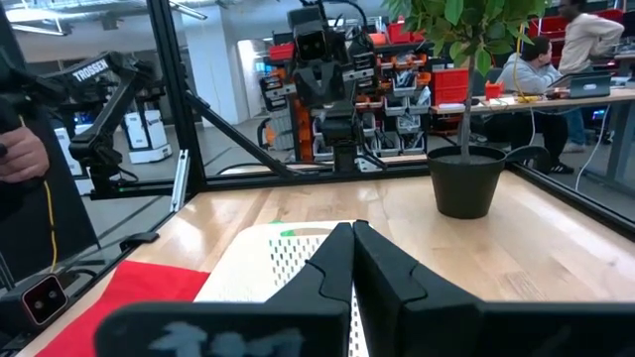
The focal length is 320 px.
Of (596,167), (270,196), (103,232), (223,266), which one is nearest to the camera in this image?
(223,266)

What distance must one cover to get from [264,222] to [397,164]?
1.189 ft

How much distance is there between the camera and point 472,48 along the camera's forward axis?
0.478 metres

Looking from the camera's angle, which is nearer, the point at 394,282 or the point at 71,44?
the point at 394,282

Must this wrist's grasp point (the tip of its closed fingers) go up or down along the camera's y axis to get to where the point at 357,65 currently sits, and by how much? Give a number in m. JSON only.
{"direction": "up", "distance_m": 0.196}

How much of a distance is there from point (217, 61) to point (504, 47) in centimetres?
478.0

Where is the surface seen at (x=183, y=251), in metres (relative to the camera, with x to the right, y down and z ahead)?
(-0.211, 0.113, 0.497)

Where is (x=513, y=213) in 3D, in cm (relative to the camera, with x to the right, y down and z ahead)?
(31.6, 5.7, 51.6)

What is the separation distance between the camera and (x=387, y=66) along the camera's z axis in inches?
81.63

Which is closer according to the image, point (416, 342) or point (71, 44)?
point (416, 342)

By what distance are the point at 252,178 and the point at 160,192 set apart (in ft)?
0.744

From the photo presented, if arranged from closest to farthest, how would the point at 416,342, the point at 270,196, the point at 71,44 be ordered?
the point at 416,342 → the point at 270,196 → the point at 71,44

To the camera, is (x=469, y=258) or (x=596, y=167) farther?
(x=596, y=167)

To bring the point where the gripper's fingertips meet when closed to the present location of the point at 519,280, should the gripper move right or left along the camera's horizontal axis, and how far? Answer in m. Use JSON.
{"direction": "right", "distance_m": 0.220}

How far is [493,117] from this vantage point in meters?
2.363

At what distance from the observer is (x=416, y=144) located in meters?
2.204

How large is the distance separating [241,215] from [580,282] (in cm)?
51.0

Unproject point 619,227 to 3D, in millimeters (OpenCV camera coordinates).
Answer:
(409, 66, 431)

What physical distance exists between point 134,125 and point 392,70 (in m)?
3.157

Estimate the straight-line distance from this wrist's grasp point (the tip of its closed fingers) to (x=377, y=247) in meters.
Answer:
0.027

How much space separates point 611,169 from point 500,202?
275.1 cm

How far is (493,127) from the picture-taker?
2378mm

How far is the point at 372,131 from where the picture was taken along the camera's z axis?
2.205 m

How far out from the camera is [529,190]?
59.1cm

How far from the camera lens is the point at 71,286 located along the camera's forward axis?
1.311ft

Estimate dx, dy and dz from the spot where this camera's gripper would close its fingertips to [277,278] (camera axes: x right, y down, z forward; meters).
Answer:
(-0.060, 0.101, 0.276)

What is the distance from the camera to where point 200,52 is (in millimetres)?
4600
